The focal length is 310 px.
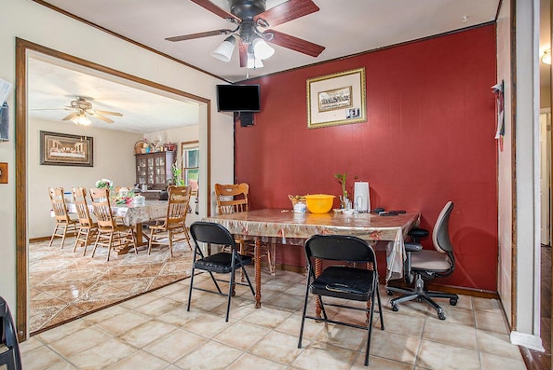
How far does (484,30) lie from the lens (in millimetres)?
2797

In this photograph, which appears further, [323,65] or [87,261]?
[87,261]

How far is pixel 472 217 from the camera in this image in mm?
2888

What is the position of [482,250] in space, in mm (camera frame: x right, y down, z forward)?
(1938, 611, 2861)

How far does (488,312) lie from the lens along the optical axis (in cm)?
254

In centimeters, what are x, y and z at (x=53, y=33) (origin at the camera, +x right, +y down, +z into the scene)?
(-180, -123, 248)

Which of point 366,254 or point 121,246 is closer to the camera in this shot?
point 366,254

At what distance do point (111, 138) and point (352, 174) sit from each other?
641 centimetres

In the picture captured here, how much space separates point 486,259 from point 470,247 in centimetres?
16

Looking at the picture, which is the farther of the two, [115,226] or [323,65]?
[115,226]

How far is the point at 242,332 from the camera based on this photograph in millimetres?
2326

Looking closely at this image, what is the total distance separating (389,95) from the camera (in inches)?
129

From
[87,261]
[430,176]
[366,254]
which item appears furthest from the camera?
[87,261]

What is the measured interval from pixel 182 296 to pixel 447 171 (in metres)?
2.89

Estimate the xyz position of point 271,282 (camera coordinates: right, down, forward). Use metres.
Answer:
(-0.06, 1.10, 3.47)

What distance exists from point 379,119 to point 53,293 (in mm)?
3900

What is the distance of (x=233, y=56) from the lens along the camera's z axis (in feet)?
11.4

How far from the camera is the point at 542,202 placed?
460cm

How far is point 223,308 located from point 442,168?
2.48m

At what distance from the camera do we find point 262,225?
2.43 meters

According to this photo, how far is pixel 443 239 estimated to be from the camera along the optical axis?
2515mm

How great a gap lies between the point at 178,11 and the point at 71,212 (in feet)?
14.3

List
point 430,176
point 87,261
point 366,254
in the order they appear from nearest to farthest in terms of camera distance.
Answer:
point 366,254
point 430,176
point 87,261
